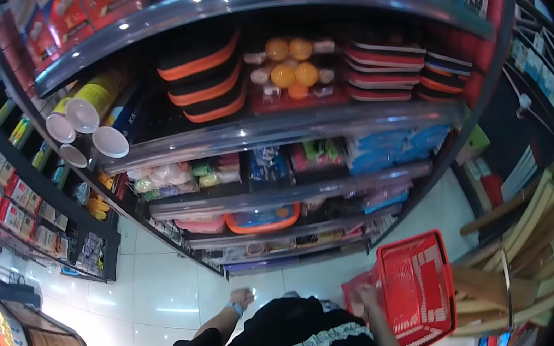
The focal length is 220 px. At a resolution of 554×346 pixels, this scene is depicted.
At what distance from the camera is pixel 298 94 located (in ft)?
1.266

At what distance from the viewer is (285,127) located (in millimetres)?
389

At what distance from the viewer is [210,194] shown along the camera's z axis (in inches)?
23.14

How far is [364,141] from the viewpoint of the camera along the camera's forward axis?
482 millimetres

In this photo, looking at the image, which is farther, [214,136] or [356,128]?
[356,128]

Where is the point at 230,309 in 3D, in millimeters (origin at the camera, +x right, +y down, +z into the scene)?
(-120, 387, 513)

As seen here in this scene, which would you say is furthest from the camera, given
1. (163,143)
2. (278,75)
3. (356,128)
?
(356,128)

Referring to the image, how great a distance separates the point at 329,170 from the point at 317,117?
0.200 m

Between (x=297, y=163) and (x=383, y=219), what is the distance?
0.701 m

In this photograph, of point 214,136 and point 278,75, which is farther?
point 214,136

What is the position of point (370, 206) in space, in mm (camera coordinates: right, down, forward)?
(361, 129, 773)

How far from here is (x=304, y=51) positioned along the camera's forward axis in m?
0.314

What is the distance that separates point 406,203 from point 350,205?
30.1cm

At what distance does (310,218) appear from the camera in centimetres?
85.9

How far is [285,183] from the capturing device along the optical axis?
22.94 inches

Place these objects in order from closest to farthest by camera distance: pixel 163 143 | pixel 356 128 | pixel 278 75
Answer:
1. pixel 278 75
2. pixel 163 143
3. pixel 356 128

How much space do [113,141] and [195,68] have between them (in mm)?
173

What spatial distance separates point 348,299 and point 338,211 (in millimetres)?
729

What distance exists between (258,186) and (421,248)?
0.811 m

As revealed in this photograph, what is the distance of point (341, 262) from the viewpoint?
146.0cm

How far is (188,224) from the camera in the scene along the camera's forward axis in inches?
28.14

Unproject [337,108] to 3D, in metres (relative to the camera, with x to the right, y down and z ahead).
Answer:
(0.121, -0.126, 0.403)
